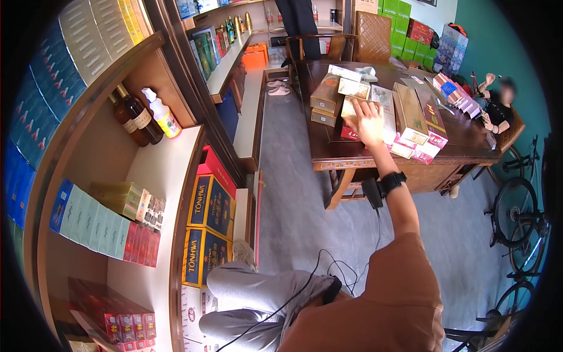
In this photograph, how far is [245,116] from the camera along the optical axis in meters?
1.402

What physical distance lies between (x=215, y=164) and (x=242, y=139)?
1.681ft

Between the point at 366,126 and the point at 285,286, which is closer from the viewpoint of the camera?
the point at 366,126

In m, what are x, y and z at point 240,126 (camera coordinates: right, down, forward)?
(-0.317, -0.405, 1.343)

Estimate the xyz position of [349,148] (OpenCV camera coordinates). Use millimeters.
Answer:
(240, -107, 596)

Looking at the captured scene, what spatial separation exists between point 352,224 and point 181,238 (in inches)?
39.82

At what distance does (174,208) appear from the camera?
46.4 cm

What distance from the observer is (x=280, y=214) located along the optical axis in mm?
1187

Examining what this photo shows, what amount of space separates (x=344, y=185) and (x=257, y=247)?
0.651 metres

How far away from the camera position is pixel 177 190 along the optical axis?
493 millimetres

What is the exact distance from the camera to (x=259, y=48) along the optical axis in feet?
5.642

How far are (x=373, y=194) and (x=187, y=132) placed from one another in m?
0.652

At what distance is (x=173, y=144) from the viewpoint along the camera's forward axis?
0.591 m

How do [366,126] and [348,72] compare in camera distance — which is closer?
[366,126]

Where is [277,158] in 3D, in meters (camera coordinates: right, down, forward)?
(-0.032, -0.157, 1.404)

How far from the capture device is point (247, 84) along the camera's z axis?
1.640 meters

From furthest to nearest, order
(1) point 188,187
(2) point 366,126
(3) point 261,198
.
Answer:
(3) point 261,198, (1) point 188,187, (2) point 366,126

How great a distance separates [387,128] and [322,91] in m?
0.258

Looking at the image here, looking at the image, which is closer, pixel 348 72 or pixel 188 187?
pixel 348 72

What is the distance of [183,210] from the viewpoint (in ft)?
1.572

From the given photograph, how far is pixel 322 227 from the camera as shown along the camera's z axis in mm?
1125

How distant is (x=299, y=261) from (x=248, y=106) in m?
1.276

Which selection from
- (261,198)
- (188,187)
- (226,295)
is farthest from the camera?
(261,198)
